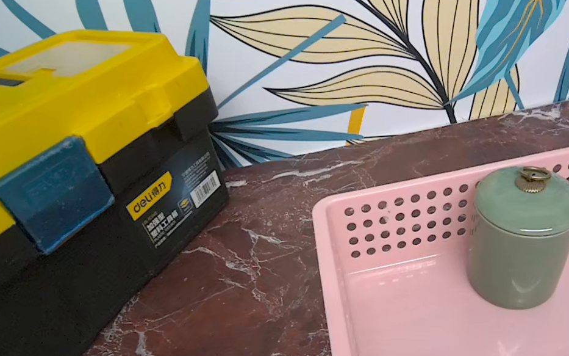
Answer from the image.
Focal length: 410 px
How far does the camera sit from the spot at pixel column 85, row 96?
37 cm.
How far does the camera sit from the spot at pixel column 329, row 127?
60 cm.
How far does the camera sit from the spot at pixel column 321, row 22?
54 cm.
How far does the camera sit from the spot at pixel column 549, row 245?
26 cm.
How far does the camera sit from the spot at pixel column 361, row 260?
37 cm.
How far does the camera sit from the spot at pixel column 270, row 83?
57 cm.
